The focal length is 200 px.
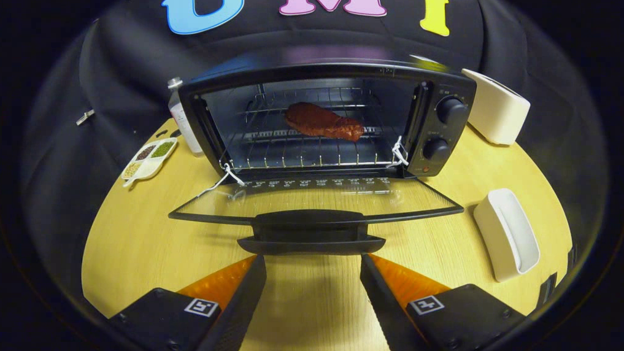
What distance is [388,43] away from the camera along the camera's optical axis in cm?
50.8

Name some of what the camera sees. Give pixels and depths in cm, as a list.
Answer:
- toaster oven [330, 121]: 31.3 cm

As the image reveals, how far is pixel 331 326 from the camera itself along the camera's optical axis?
0.14 m

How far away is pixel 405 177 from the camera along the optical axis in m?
0.25

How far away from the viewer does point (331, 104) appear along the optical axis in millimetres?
398

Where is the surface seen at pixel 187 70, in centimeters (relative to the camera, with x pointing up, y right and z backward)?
(43.5, -44.5, -51.9)

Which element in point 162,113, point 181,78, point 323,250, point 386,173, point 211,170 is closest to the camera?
point 323,250

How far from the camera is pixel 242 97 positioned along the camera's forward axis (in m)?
0.30

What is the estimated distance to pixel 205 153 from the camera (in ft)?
0.78

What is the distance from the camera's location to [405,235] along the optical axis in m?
0.20

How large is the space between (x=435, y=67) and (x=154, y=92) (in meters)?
0.88

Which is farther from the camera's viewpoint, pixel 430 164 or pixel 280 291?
pixel 430 164

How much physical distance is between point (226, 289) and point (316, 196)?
0.19m

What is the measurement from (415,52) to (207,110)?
2.396 feet

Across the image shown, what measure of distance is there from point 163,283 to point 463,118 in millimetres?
455

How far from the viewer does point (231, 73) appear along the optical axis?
15.8cm

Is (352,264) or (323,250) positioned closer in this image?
(323,250)

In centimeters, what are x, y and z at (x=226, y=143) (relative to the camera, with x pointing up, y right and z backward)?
(4.9, -11.6, -25.2)
